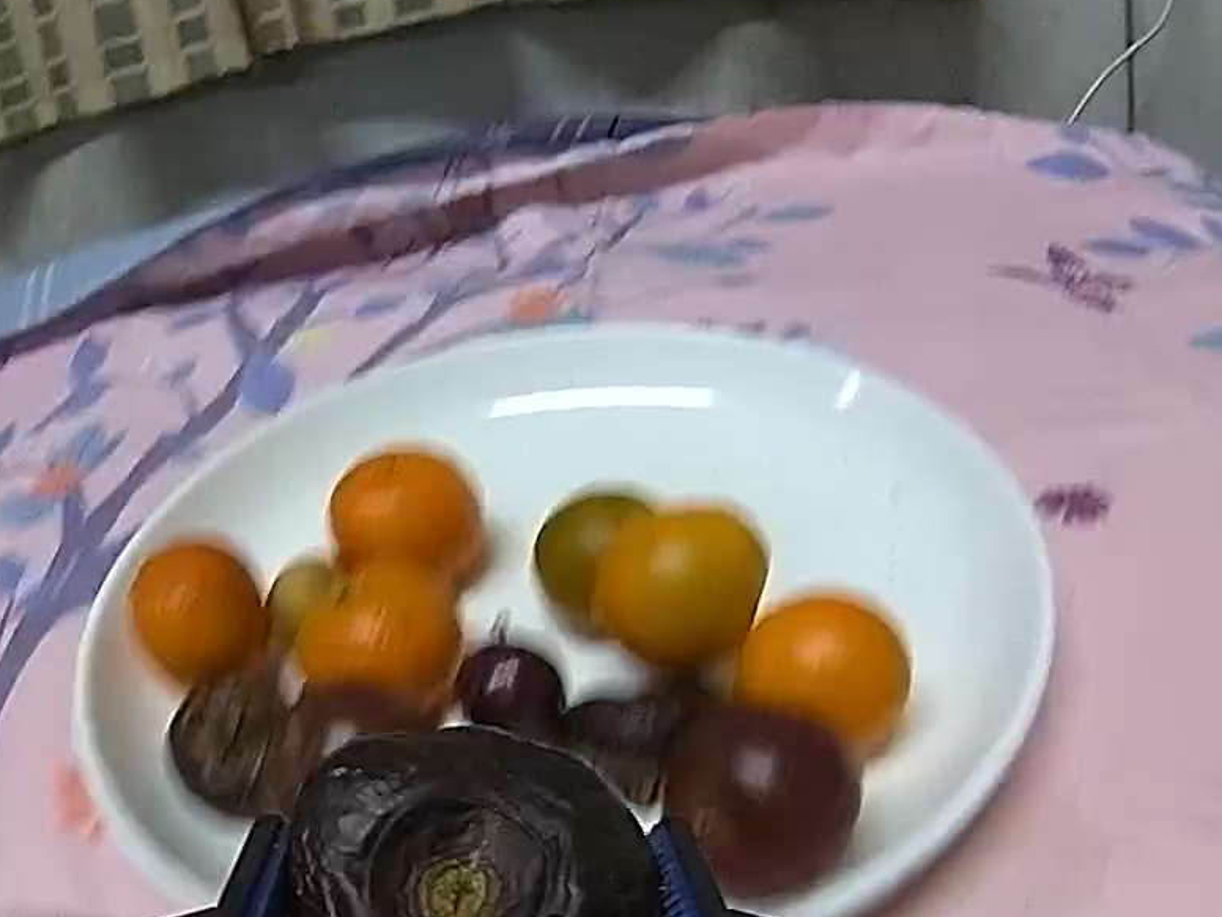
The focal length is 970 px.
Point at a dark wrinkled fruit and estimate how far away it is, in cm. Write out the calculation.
Pixel: (473, 884)
Endpoints: (292, 911), (657, 893)
Size in pixels = √((657 − 292)² + (911 − 893)²) = 365 px
Real size ≈ 4.2 cm
Distance = focal length × real size / size in pixels = 970 × 4.2 / 365 = 11.2 cm
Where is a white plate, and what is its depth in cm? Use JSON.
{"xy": [866, 493], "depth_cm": 27.8}
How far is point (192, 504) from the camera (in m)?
0.305
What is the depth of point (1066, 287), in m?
0.377
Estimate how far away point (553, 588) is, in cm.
25.5
